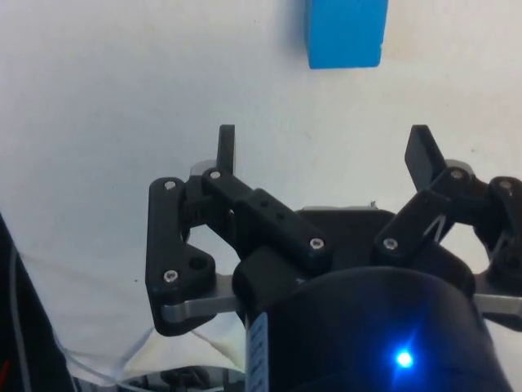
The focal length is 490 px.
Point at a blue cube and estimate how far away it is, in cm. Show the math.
Position in the image: (345, 28)
Opposite edges: (306, 34), (383, 34)
Size in the image = 383 - 306 = 77 px
Actual size: about 5.2 cm
Depth = focal length * actual size / size in the image = 490 * 5.2 / 77 = 33.1 cm
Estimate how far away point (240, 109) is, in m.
0.43
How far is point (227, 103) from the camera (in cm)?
42.7
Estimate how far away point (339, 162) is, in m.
0.47
